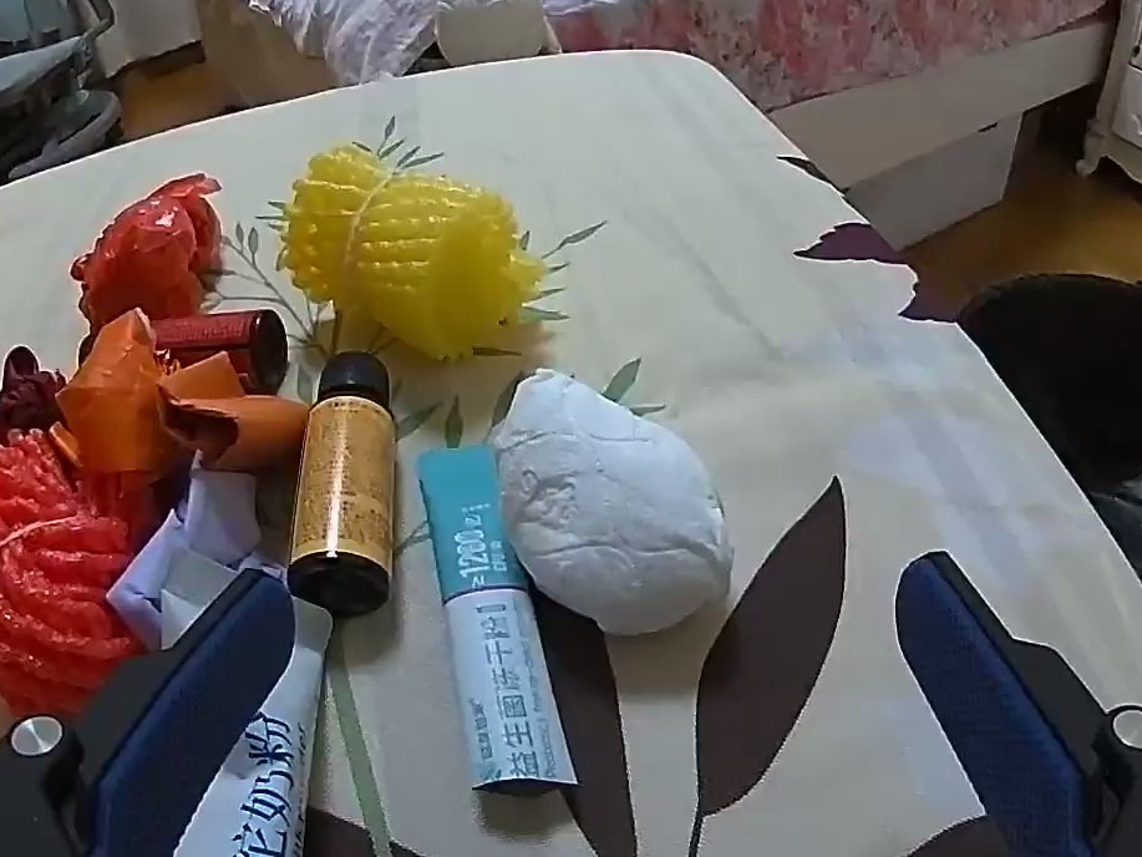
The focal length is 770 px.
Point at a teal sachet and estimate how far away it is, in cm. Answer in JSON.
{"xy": [501, 619], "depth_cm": 15.1}
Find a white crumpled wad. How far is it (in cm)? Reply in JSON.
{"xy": [612, 505], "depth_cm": 14.7}
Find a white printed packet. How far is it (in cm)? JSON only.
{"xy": [244, 828], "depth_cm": 10.6}
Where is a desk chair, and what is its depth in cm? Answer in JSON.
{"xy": [35, 60], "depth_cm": 166.8}
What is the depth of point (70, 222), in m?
0.32
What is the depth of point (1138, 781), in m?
0.05
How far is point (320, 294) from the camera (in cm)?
22.8
